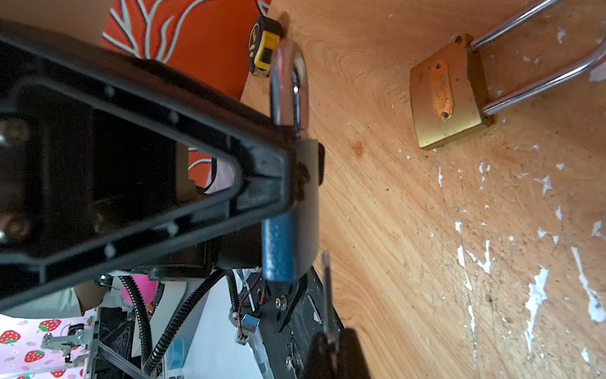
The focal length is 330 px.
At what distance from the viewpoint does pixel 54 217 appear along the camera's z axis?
92 mm

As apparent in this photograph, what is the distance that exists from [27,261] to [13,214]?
1.1cm

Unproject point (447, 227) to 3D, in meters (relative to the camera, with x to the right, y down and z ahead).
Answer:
(0.090, 0.022, 0.200)

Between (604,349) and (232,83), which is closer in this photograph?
(604,349)

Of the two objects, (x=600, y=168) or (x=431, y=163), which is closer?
(x=600, y=168)

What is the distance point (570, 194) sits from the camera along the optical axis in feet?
0.474

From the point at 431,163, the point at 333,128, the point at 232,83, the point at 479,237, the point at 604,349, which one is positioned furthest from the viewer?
the point at 232,83

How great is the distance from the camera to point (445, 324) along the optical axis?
0.647 feet

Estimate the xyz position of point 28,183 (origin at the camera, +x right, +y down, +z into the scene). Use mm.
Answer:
(-67, -2, 90)

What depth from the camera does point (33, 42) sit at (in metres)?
0.078

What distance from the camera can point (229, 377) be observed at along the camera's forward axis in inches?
18.43

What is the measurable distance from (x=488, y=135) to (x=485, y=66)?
4.1 cm

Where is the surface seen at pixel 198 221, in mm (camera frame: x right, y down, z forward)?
(-25, 7, 88)

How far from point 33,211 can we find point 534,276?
19.5 centimetres

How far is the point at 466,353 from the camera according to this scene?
7.25 inches

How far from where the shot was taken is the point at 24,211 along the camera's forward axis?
9.0 cm

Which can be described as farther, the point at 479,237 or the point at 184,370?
the point at 184,370

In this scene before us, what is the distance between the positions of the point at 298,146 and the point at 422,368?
18.3cm

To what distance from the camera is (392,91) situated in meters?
0.256

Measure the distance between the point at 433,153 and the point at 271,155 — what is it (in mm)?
165

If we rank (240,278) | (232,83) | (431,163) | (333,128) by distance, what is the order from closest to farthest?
(431,163)
(333,128)
(240,278)
(232,83)

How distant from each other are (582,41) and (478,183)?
0.083 meters

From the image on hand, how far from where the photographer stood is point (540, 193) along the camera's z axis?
0.155 metres
